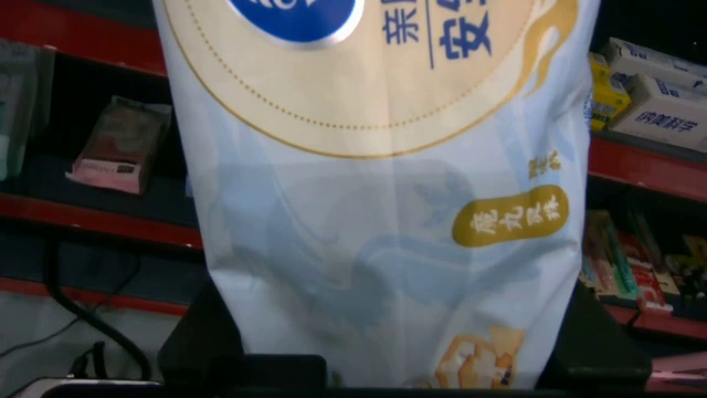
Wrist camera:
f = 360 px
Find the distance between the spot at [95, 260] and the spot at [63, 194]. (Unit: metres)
0.392 m.
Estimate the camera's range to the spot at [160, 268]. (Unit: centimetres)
99.6 cm.
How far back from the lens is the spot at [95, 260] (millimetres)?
972 mm.
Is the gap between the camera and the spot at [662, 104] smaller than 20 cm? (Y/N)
N.
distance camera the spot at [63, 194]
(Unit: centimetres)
65.9 cm.
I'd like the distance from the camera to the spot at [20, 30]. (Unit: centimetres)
33.8 cm.
